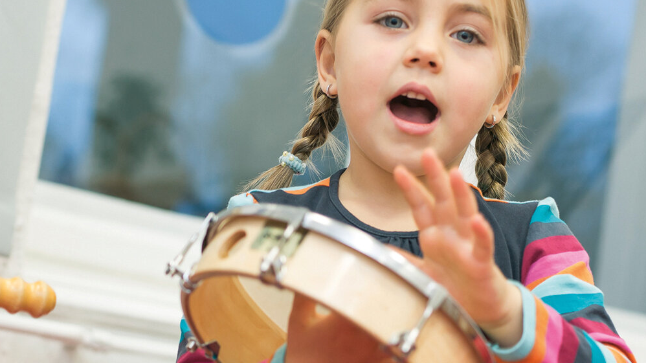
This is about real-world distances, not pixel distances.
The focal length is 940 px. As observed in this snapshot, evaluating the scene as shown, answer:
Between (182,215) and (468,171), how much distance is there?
1.87 feet

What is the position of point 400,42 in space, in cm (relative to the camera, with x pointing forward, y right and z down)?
(95, 8, -14)

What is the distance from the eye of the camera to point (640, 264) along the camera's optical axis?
2.39 m

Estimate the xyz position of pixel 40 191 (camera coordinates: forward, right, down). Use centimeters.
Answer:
(173, -53, 2)

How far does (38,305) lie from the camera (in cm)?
58

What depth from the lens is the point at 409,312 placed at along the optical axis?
2.06 ft

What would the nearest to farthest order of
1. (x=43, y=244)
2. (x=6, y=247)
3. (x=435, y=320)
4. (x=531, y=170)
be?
(x=435, y=320)
(x=6, y=247)
(x=43, y=244)
(x=531, y=170)

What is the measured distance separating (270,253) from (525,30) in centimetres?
55

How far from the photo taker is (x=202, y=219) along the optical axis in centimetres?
190

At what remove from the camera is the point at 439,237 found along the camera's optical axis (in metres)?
0.65

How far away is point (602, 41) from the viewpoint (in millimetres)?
2373

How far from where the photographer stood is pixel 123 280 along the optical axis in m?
1.66

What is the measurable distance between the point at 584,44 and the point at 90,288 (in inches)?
55.0

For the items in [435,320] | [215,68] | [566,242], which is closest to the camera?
[435,320]

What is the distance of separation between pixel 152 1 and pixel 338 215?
1.09m

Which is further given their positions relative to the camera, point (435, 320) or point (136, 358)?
point (136, 358)

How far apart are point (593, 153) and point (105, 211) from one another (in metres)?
1.24

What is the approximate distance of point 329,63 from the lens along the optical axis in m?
1.08

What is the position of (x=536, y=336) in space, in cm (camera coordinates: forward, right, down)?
(71, 16, 12)

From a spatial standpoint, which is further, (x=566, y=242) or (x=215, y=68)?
(x=215, y=68)

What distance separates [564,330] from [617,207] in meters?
1.75

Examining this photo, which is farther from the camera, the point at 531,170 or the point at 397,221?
the point at 531,170

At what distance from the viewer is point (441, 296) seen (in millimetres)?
629
